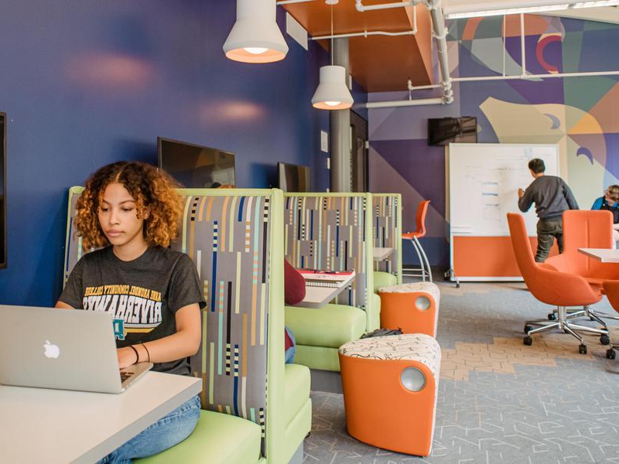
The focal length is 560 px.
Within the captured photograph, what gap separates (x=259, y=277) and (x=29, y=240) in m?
1.08

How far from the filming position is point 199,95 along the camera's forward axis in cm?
375

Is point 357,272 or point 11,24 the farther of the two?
point 357,272

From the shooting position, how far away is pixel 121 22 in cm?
284

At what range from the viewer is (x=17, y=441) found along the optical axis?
0.96 metres

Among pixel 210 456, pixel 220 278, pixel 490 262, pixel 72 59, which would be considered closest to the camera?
pixel 210 456

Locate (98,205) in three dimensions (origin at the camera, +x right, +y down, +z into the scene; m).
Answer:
(-0.69, -0.09, 1.76)

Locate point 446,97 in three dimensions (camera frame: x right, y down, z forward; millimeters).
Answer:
(2085, -2066, 8715)

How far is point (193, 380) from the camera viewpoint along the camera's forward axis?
1285 mm

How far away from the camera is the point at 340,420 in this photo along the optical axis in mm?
2954

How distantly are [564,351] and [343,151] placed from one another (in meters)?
3.15

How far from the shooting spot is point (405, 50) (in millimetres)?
6536

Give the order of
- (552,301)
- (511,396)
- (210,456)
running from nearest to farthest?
(210,456) < (511,396) < (552,301)

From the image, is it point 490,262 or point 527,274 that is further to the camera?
point 490,262

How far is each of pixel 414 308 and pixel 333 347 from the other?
108 cm

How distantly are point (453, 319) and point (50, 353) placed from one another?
4.90 m

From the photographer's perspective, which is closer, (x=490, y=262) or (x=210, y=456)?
(x=210, y=456)

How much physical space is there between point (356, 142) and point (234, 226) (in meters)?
6.95

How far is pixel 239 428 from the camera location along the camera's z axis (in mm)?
1645

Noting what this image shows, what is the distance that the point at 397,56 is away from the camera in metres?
6.86

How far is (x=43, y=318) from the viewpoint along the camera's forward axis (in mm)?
1164

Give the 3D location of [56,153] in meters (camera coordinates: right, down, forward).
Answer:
(-1.12, -0.35, 2.37)

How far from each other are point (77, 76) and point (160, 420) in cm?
176
